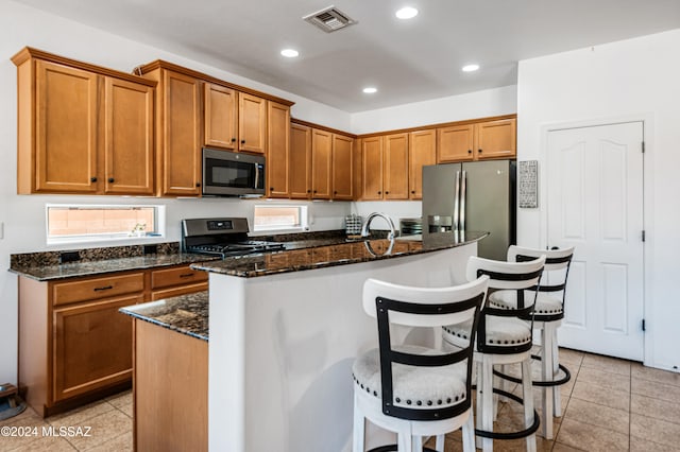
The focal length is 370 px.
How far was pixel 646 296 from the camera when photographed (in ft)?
10.6

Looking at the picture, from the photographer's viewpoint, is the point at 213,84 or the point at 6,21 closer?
the point at 6,21

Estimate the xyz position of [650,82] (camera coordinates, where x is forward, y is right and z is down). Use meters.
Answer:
(3.18, 2.63, -1.22)

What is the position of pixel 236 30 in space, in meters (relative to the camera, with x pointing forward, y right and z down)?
(3.04, -0.84, -1.59)

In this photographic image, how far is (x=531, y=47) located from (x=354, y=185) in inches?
109

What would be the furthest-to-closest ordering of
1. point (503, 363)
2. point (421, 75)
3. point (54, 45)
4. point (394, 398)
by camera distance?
point (421, 75)
point (54, 45)
point (503, 363)
point (394, 398)

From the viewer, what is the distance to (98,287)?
254 cm

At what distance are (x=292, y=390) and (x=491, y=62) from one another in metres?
3.63

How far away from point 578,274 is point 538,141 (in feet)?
4.36

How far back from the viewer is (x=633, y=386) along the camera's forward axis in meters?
2.80

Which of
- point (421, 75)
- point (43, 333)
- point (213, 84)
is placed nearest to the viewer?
point (43, 333)

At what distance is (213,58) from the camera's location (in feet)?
12.0

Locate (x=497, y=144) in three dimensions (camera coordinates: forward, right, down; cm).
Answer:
(425, 179, -92)

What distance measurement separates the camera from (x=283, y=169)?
13.8ft

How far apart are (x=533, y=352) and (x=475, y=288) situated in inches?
110

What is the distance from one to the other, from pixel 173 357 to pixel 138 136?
87.1 inches

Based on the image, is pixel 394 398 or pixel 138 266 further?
pixel 138 266

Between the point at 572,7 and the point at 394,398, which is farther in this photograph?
the point at 572,7

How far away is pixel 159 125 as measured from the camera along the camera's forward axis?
10.3 feet

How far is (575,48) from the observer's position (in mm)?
3420

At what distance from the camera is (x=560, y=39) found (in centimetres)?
324

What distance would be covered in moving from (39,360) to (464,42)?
3.99 metres

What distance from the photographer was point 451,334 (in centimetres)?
180
